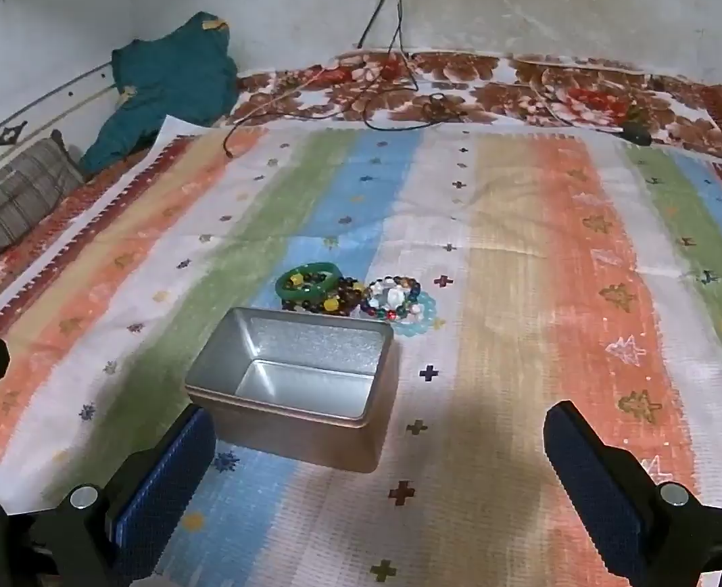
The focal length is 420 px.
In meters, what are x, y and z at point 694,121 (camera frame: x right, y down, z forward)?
(0.754, -0.400, 0.661)

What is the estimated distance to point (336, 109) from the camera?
88.5 centimetres

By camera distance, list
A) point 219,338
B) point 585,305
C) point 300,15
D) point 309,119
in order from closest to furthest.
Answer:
point 219,338 < point 585,305 < point 309,119 < point 300,15

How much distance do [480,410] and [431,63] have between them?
36.92 inches

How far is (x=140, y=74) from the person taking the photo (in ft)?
3.301

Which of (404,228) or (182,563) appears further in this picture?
(404,228)

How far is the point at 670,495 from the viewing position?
2.33 inches

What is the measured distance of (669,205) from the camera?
498 millimetres

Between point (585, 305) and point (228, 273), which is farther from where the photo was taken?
point (228, 273)

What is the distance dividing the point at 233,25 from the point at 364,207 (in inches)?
37.12

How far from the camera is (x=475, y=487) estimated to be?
260mm

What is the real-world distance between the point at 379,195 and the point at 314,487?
42.0 cm

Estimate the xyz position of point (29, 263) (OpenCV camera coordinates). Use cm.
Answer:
(-63.4, -5.8, 60.5)

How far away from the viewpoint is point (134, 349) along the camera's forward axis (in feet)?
1.334

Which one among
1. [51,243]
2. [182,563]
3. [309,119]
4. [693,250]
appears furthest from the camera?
[309,119]

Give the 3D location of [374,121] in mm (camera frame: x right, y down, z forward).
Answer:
(24, -362, 824)

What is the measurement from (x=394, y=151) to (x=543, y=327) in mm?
445

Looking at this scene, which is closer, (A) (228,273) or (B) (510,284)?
(B) (510,284)

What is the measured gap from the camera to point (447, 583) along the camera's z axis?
0.681ft

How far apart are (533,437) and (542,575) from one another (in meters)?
0.110

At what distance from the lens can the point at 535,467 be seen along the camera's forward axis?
0.266 metres

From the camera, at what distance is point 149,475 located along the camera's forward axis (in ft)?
0.254

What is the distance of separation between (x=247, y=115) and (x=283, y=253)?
631mm
